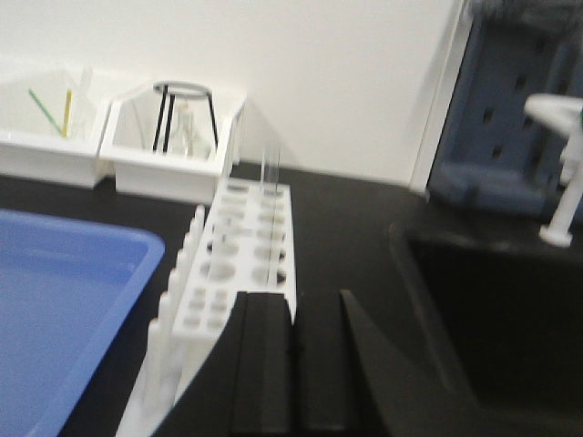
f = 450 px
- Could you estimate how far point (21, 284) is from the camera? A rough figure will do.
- Roughly 16in.
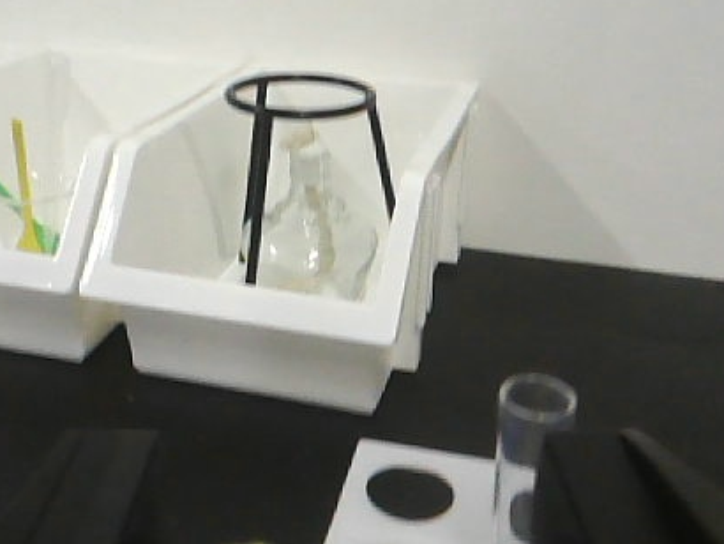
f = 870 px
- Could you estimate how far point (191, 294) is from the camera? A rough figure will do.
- Roughly 16in.
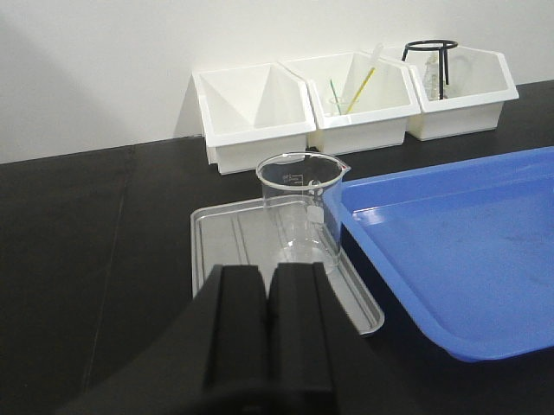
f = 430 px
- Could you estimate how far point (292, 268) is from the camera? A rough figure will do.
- Roughly 5in.
